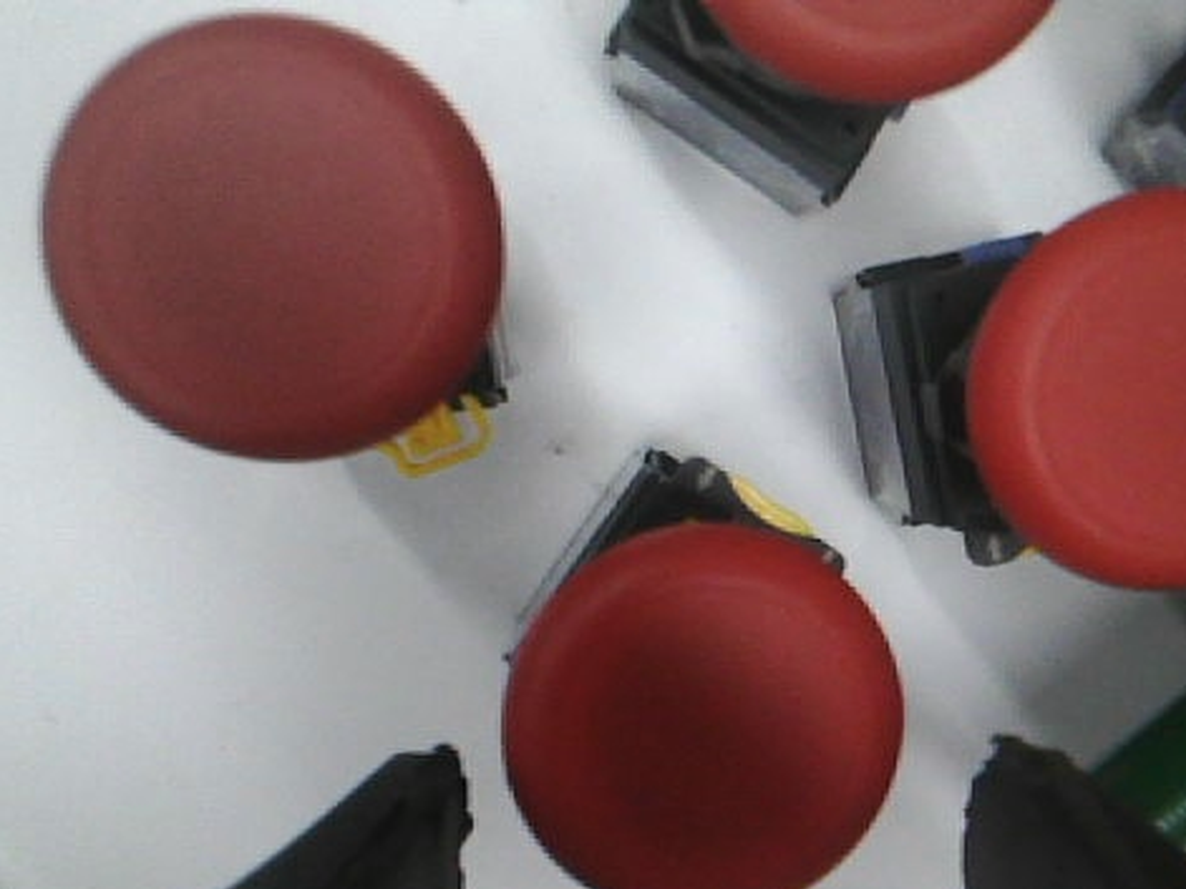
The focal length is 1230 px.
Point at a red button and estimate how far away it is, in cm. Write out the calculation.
Position in the image: (275, 225)
Edges: (46, 236), (499, 236)
Span in pixels = 499 - 46 = 453 px
Physical span ~ 3.7 cm
Depth = focal length * physical span / span in pixels = 1230 * 3.7 / 453 = 10.0 cm
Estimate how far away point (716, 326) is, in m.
0.185
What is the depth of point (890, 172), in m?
0.185
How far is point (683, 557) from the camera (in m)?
0.114
